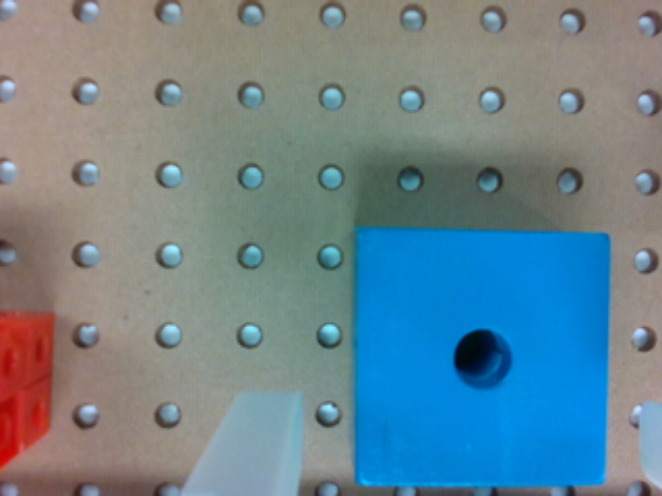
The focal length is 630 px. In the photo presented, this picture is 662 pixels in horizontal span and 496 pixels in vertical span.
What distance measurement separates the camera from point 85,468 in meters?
0.200

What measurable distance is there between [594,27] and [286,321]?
0.443 ft

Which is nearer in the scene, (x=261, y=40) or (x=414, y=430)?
(x=414, y=430)

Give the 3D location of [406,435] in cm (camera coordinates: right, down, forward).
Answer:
(2.0, 5.1, 17.2)

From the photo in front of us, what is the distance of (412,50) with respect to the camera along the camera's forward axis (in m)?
0.201

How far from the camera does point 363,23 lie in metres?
0.200

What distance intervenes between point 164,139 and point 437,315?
100mm

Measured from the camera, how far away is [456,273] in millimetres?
172

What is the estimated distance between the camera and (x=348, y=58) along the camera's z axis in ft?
0.656

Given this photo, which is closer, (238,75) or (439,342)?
(439,342)

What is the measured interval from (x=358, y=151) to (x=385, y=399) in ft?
0.254

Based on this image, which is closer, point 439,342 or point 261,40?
point 439,342

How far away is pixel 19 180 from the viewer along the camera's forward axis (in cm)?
19.7

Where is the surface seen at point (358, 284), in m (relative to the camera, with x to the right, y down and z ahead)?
(0.007, 0.010, 0.171)

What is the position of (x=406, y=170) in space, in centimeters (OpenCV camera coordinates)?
(2.4, -2.4, 20.3)

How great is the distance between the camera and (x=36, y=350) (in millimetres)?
186

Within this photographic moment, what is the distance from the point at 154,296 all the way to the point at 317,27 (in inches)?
3.88

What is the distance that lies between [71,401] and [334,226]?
0.098 meters

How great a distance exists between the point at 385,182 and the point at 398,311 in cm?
4.8

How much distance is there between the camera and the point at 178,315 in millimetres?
200

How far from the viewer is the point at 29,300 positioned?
198 millimetres
